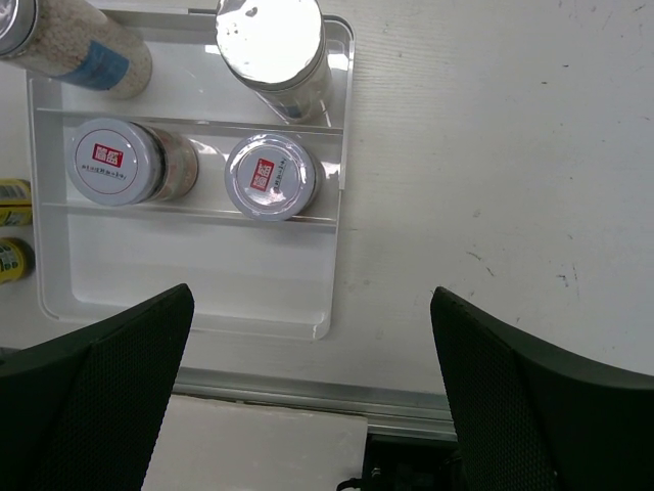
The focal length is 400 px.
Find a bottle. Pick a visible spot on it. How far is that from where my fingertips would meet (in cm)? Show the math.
Where the fingertips would meet: pixel (310, 296), depth ≈ 14.9 cm
Bottle: pixel (16, 255), depth ≈ 37.8 cm
Forward = object depth - fingertip depth = 37.8 - 14.9 = 22.9 cm
Right of the fingertips ≈ -29.0 cm
Down from the fingertips ≈ -1.3 cm
Distance = sqrt(forward^2 + right^2 + down^2) = sqrt(22.9^2 + (-29.0)^2 + (-1.3)^2) = 37.0 cm
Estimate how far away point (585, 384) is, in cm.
6.2
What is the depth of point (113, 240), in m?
0.385
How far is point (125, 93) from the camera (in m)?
0.344
